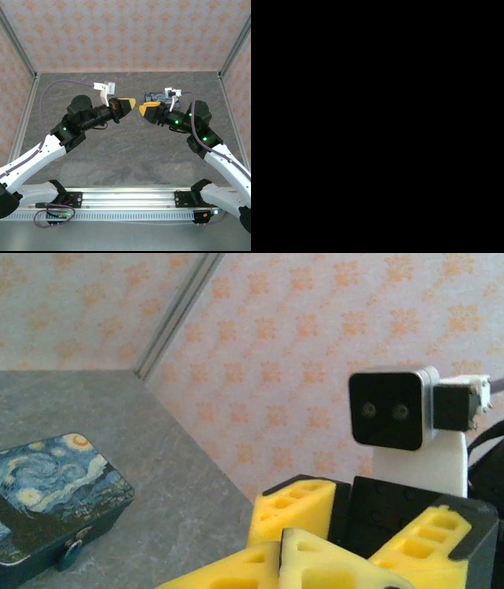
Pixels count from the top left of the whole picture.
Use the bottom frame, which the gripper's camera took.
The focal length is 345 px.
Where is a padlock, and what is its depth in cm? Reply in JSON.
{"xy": [73, 545], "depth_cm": 39.6}
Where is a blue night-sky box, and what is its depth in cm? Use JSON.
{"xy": [53, 495], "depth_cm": 38.8}
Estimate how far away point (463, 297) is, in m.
0.578
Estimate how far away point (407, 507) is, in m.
0.172
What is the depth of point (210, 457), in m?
0.837
